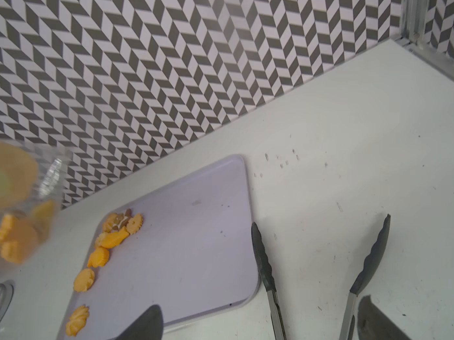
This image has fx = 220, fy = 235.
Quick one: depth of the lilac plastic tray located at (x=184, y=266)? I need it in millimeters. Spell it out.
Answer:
Three hundred forty-four millimetres
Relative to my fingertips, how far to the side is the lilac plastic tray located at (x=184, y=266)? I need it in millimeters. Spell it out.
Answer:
Left ninety-three millimetres
